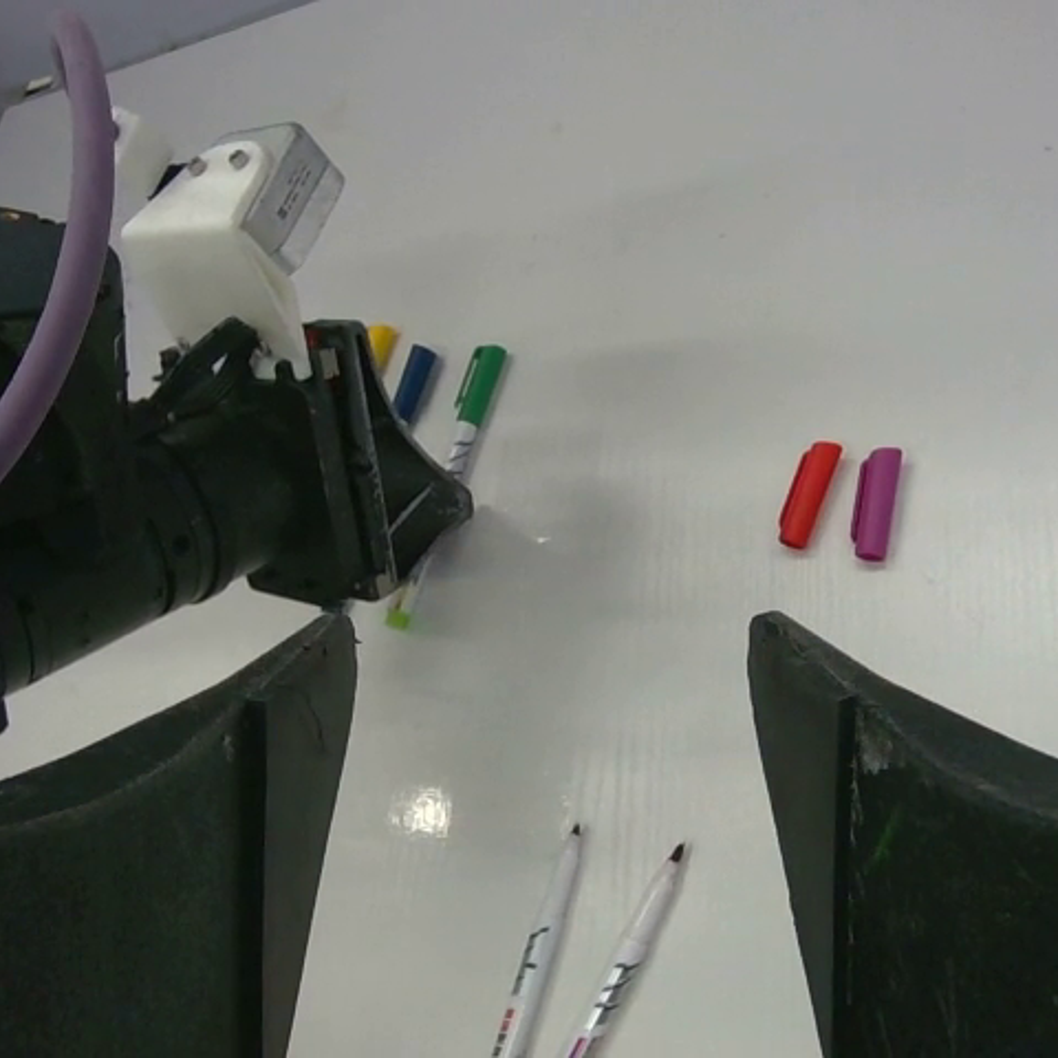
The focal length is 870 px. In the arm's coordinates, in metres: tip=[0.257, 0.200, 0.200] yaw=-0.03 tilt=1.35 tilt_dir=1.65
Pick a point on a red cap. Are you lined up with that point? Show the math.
Red cap: pixel (814, 474)
Where the gripper would land, going straight down: (772, 786)
Offset right in the picture: about 0.030 m
Offset up in the picture: about 0.111 m
Picture right, in the arm's axes = (cos(yaw), sin(yaw)) = (cos(-0.03), sin(-0.03)) = (1.000, -0.030)
Picture up, in the arm's axes = (-sin(yaw), cos(yaw)) = (0.030, 1.000)
Move = offset right * picture right + offset up * picture up = 0.030 * (1.000, -0.030) + 0.111 * (0.030, 1.000) = (0.033, 0.110) m
Target = tip + move = (0.257, 0.200) + (0.033, 0.110) = (0.290, 0.310) m
Length of the move = sqrt(0.033^2 + 0.110^2) = 0.115 m
Lined up (within 0.02 m)? 0.115 >= 0.02, so no
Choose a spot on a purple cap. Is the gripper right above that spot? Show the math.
Purple cap: pixel (878, 486)
Where the gripper would land, going straight down: (772, 786)
Offset right in the picture: about 0.051 m
Offset up in the picture: about 0.102 m
Picture right, in the arm's axes = (cos(yaw), sin(yaw)) = (cos(-0.03), sin(-0.03)) = (1.000, -0.030)
Picture up, in the arm's axes = (-sin(yaw), cos(yaw)) = (0.030, 1.000)
Move = offset right * picture right + offset up * picture up = 0.051 * (1.000, -0.030) + 0.102 * (0.030, 1.000) = (0.054, 0.100) m
Target = tip + move = (0.257, 0.200) + (0.054, 0.100) = (0.311, 0.300) m
Length of the move = sqrt(0.054^2 + 0.100^2) = 0.114 m
Lined up (within 0.02 m)? 0.114 >= 0.02, so no
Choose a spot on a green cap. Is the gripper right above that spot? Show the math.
Green cap: pixel (486, 369)
Where the gripper would land, going straight down: (772, 786)
Offset right in the picture: about -0.110 m
Offset up in the picture: about 0.196 m
Picture right, in the arm's axes = (cos(yaw), sin(yaw)) = (cos(-0.03), sin(-0.03)) = (1.000, -0.030)
Picture up, in the arm's axes = (-sin(yaw), cos(yaw)) = (0.030, 1.000)
Move = offset right * picture right + offset up * picture up = -0.110 * (1.000, -0.030) + 0.196 * (0.030, 1.000) = (-0.104, 0.199) m
Target = tip + move = (0.257, 0.200) + (-0.104, 0.199) = (0.153, 0.399) m
Length of the move = sqrt((-0.104)^2 + 0.199^2) = 0.225 m
Lined up (within 0.02 m)? 0.225 >= 0.02, so no
